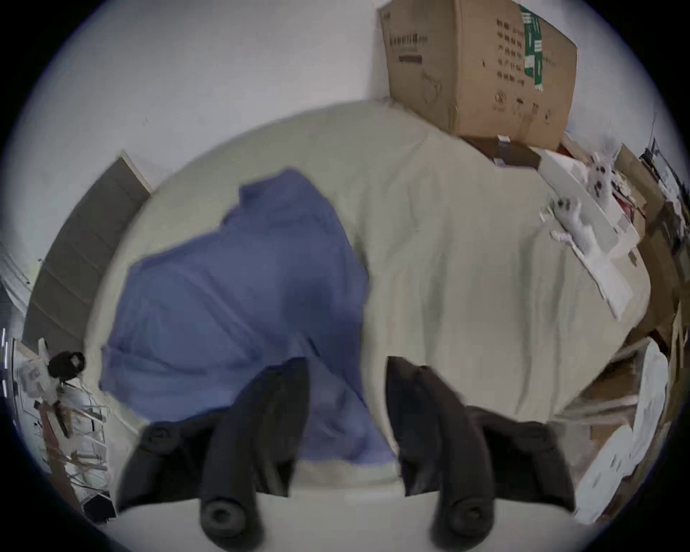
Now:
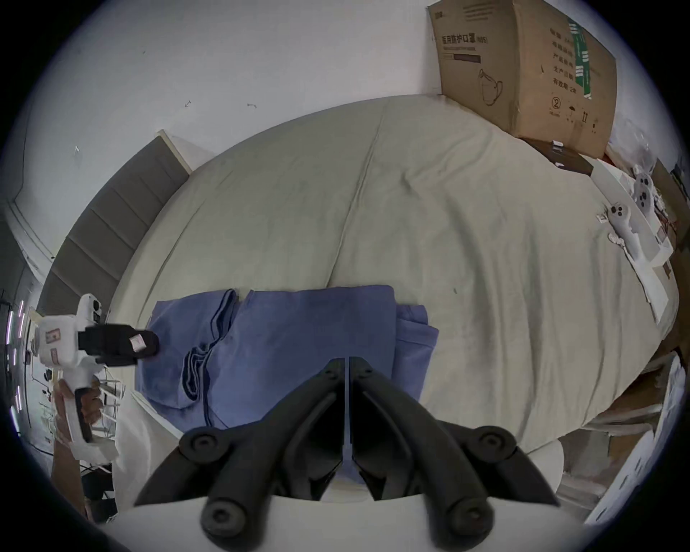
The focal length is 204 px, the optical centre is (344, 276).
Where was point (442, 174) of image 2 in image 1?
[360, 188]
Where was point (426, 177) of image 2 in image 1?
[343, 193]
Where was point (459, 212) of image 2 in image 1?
[367, 226]
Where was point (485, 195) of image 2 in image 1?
[398, 204]
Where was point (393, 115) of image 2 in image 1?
[332, 125]
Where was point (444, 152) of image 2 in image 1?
[369, 162]
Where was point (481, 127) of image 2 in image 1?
[417, 130]
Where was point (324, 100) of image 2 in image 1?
[274, 111]
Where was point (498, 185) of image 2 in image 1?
[415, 192]
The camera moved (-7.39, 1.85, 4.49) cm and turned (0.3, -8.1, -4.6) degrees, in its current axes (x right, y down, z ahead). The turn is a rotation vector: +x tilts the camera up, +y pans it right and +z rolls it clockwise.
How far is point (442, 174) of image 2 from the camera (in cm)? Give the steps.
Same point in image 1: (360, 188)
Lens distortion: too large to triangulate
Estimated depth: about 28.4 cm
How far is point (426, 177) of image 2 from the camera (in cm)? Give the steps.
Same point in image 1: (343, 193)
Lens distortion: too large to triangulate
Estimated depth: about 28.7 cm
